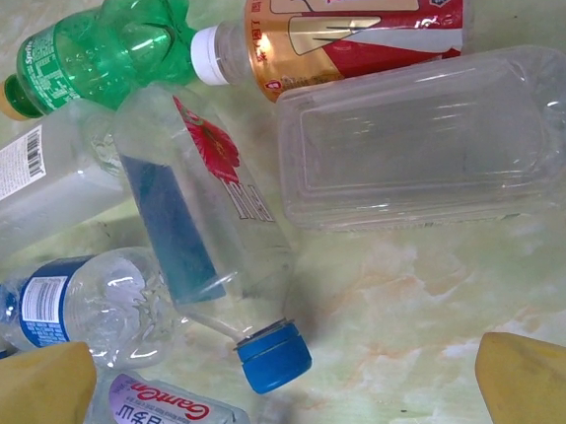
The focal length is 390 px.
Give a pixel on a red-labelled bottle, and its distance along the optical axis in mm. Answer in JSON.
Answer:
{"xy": [353, 29], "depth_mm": 149}

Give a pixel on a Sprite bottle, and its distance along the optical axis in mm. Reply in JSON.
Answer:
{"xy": [87, 53], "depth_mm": 214}

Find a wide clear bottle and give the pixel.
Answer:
(422, 137)

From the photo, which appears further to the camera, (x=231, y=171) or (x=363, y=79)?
(x=231, y=171)

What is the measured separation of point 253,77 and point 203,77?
39mm

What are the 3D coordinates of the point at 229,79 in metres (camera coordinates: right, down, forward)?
(-0.028, -0.070, 0.200)

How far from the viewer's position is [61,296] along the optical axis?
197mm

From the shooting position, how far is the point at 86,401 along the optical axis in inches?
3.60

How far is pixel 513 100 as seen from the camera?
128 mm

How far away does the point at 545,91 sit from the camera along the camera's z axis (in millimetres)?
127

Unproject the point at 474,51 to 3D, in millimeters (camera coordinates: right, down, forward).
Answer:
(92, -77, 182)

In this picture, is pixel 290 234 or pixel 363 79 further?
pixel 290 234

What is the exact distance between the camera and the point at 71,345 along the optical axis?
8.6cm

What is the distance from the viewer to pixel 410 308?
0.181 metres

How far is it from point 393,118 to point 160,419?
16.7 cm

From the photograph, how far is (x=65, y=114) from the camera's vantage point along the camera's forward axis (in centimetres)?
21.6

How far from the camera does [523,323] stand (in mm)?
162

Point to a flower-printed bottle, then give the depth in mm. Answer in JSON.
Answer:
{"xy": [205, 206], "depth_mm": 172}

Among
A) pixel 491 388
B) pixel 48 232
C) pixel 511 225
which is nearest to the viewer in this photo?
pixel 491 388

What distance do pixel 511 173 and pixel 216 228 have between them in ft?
0.375

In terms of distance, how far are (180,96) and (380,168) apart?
114 mm
